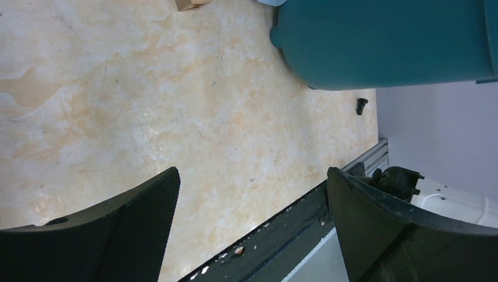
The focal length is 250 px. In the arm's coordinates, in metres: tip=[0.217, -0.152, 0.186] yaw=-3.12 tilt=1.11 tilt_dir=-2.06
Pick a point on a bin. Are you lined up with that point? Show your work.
Bin: at (382, 42)
Going straight down, the gripper lands at: (139, 161)
Gap right in the image ≈ 0.210 m
Gap up in the image ≈ 0.141 m
Image right, in the arm's axes = (cos(yaw), sin(yaw)) = (cos(-3.12), sin(-3.12)) = (-1.000, -0.022)
Image up, in the arm's axes = (-sin(yaw), cos(yaw)) = (0.022, -1.000)
Move = gap right × image right + gap up × image up = 0.210 × (-1.000, -0.022) + 0.141 × (0.022, -1.000) = (-0.207, -0.146) m
Goal = tip + move = (0.217, -0.152) + (-0.207, -0.146) = (0.010, -0.298) m
Distance to move = √((-0.207)² + (-0.146)²) = 0.253 m
Lined up (within 0.02 m)? 0.253 ≥ 0.02, so no
